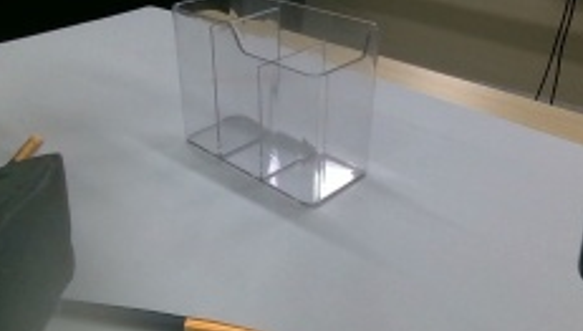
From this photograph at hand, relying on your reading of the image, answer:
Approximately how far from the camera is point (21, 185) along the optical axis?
7.2 centimetres

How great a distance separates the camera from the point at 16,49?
573mm

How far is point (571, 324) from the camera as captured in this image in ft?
0.833

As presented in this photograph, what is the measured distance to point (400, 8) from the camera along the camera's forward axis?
64.39 inches

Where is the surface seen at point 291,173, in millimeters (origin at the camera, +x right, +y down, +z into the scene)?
(0, 4, 328)

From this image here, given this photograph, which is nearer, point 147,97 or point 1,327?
point 1,327

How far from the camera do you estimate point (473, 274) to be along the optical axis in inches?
11.12

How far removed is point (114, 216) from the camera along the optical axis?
12.69 inches

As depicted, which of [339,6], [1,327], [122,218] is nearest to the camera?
[1,327]

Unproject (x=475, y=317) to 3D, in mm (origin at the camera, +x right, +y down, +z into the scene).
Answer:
(85, 69, 258)

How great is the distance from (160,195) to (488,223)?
19.6cm

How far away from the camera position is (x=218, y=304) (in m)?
0.263

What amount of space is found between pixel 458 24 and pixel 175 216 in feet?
4.572

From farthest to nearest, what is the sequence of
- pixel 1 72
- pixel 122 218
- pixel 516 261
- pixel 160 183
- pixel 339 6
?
1. pixel 339 6
2. pixel 1 72
3. pixel 160 183
4. pixel 122 218
5. pixel 516 261

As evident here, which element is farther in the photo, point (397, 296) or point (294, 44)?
point (294, 44)

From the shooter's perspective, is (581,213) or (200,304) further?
(581,213)

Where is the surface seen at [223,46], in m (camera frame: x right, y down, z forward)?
(-0.041, -0.071, 0.325)

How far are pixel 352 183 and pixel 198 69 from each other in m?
0.124

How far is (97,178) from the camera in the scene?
356 mm

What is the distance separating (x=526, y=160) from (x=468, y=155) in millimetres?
39

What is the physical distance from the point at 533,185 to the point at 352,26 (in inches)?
6.02

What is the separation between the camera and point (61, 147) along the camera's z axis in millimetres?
390

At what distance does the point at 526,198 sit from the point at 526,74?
1.262 metres
